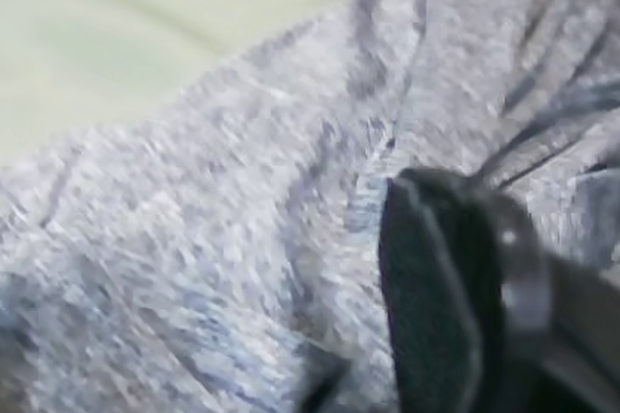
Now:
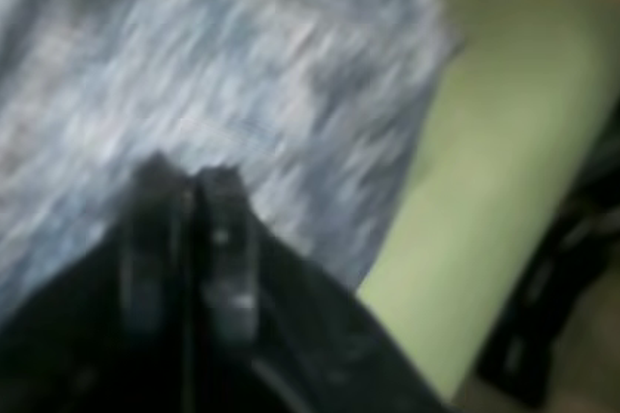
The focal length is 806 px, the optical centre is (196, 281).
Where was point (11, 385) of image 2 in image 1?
on the gripper
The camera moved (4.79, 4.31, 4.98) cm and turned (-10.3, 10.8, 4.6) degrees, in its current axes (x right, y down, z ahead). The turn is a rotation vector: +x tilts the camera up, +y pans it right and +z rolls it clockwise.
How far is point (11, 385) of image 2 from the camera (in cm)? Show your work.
In image 1: it moves with the camera, so can't triangulate
Estimated depth ≈ 7.8 cm
